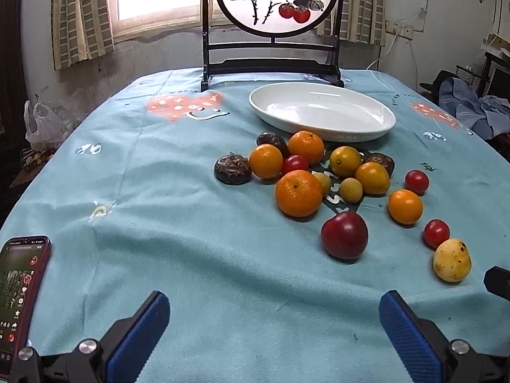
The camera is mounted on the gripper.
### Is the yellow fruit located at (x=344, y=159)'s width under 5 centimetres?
yes

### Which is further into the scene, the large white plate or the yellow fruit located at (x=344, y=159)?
the large white plate

